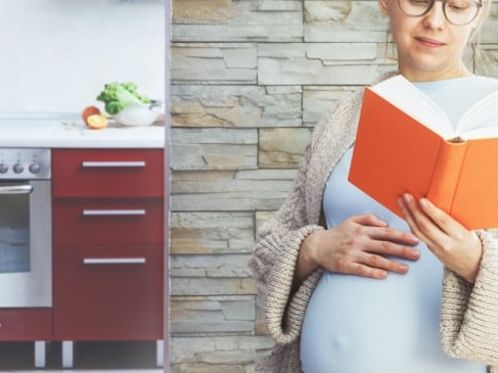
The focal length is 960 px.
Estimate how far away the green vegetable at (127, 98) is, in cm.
413.7
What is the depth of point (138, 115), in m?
4.12
